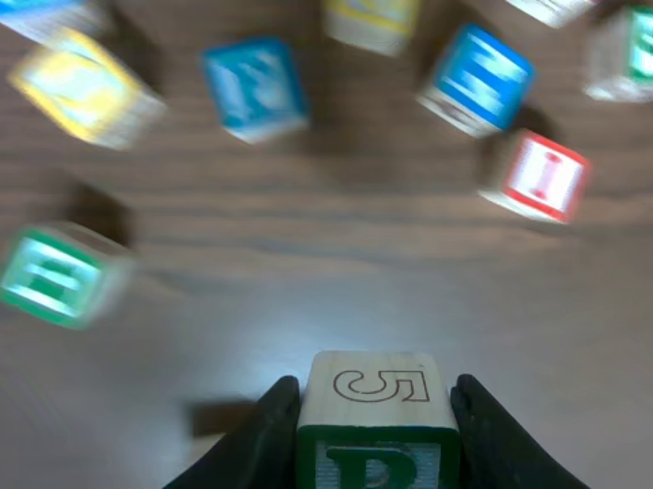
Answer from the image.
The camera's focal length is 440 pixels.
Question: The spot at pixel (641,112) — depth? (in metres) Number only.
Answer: 0.207

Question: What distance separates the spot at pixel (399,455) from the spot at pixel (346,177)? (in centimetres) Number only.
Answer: 14.9

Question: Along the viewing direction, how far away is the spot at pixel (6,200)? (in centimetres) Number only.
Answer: 20.2

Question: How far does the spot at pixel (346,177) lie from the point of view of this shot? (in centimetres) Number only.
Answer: 20.6

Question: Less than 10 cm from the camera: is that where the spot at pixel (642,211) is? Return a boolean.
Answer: False

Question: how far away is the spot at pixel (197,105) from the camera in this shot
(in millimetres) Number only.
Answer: 200

